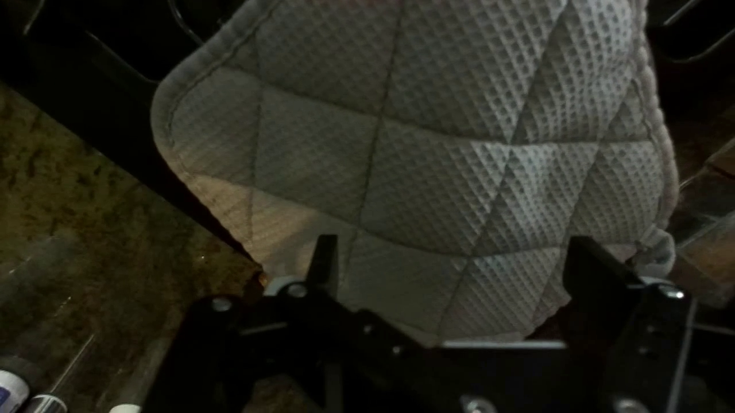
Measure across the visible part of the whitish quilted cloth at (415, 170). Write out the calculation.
Real size ~ 21.1 cm
Edge pixels: (173, 170), (674, 170)
Size in pixels = 674 - 173 = 501 px
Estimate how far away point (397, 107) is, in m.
0.15
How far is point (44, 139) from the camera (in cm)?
29.0
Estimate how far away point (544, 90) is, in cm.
14.5
